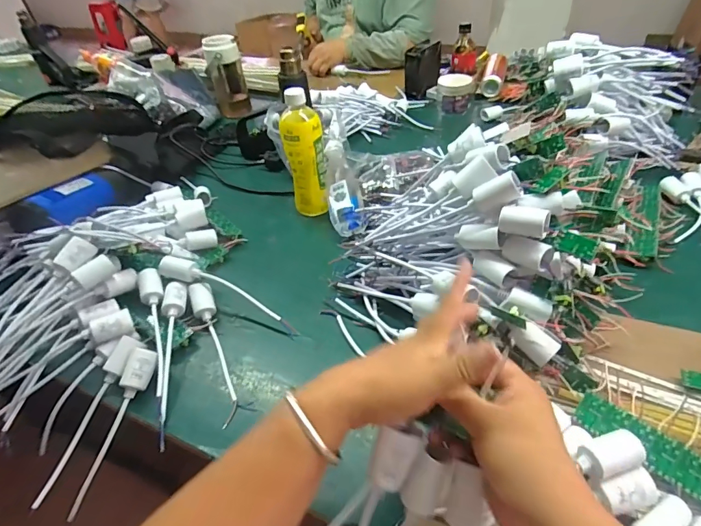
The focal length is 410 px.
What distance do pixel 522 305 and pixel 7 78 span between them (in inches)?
76.22

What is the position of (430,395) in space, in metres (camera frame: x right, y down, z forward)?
(0.052, 0.084, 0.261)

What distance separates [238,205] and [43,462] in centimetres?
128.6

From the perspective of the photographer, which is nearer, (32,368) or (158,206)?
(32,368)

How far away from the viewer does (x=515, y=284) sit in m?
0.432

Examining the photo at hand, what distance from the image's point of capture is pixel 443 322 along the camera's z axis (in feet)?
1.014

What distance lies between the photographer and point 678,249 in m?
0.576

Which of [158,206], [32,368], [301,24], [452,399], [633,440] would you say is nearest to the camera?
[452,399]

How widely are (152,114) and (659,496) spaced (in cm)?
113.9

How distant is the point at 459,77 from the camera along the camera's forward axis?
0.999 m

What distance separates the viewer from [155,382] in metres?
0.490

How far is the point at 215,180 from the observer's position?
0.842 meters

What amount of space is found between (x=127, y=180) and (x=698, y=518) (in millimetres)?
939

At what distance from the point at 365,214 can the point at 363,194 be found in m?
0.057

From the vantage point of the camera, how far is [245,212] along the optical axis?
0.753m

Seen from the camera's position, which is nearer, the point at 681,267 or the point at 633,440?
the point at 633,440

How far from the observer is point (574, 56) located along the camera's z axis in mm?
677

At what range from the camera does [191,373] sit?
51.2cm

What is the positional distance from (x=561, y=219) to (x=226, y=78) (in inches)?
37.04

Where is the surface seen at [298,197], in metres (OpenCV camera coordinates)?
(-0.089, -0.113, 0.717)

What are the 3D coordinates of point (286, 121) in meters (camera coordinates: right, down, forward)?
(-0.097, -0.218, 0.635)

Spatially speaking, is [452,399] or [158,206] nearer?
[452,399]

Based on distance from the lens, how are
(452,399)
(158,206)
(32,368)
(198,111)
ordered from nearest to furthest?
(452,399) → (32,368) → (158,206) → (198,111)
